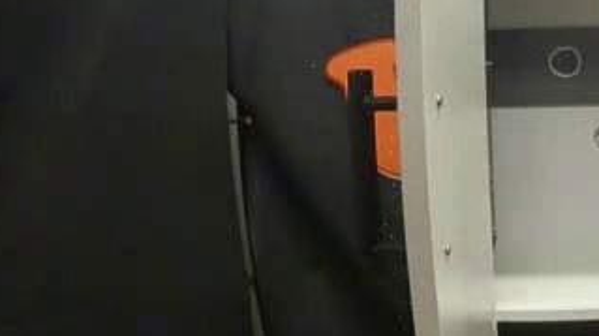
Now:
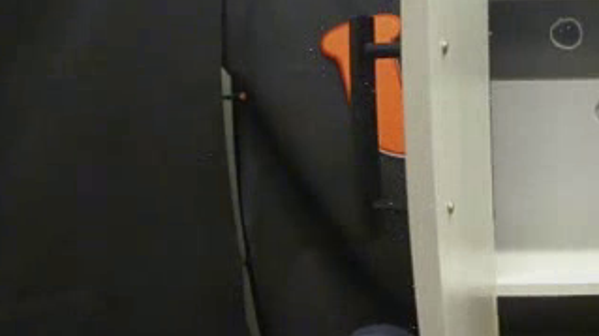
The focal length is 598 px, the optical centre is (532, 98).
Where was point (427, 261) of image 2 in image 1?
[424, 289]
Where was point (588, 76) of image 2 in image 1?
[587, 103]
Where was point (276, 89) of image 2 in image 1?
[281, 112]
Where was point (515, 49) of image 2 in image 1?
[514, 78]
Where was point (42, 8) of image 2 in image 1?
[48, 36]
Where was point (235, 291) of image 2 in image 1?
[242, 310]
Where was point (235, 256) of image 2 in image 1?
[242, 276]
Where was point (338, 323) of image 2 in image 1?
out of view
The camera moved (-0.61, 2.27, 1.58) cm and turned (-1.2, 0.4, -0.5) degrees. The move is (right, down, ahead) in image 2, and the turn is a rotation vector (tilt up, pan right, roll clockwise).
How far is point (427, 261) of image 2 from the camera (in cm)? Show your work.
Same point in image 1: (424, 289)
Lens distortion: too large to triangulate
Depth ≈ 27.1 cm
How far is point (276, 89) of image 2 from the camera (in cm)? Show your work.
Same point in image 1: (281, 112)
Lens distortion: too large to triangulate
Depth ≈ 103.5 cm
